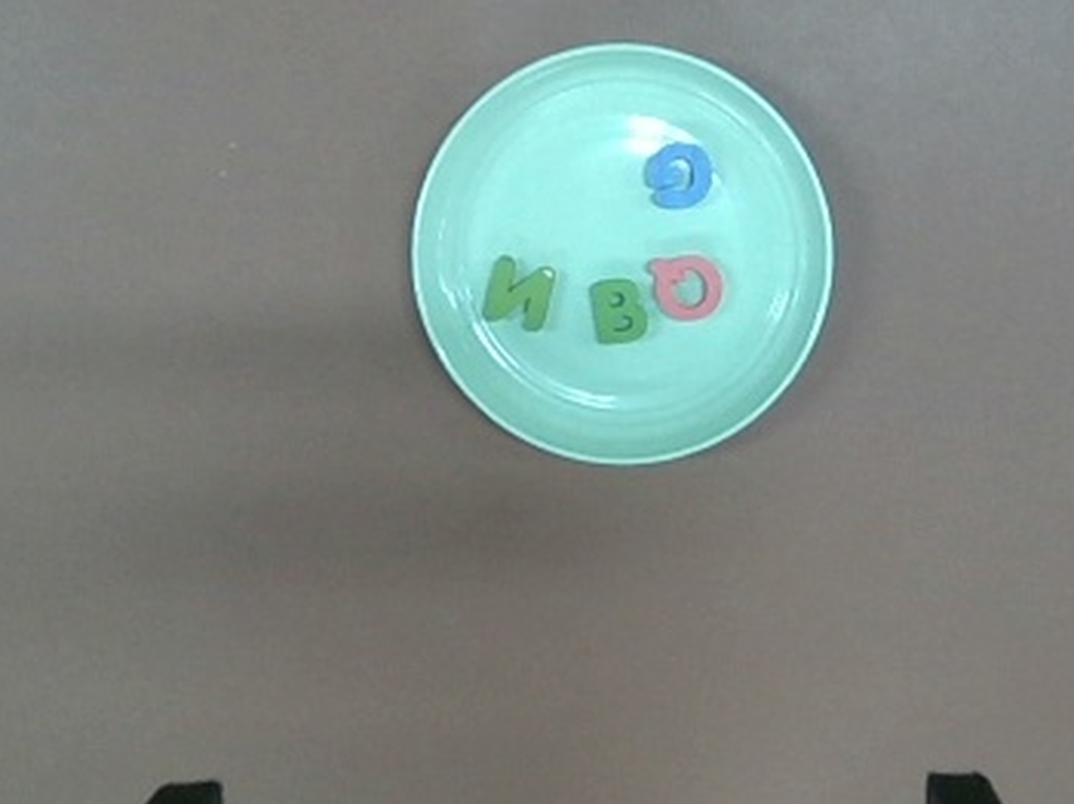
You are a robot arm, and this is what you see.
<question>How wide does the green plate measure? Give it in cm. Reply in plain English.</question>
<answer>I'd say 19.9 cm.</answer>
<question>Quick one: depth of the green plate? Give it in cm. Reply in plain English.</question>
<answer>The green plate sits about 58.6 cm away.</answer>
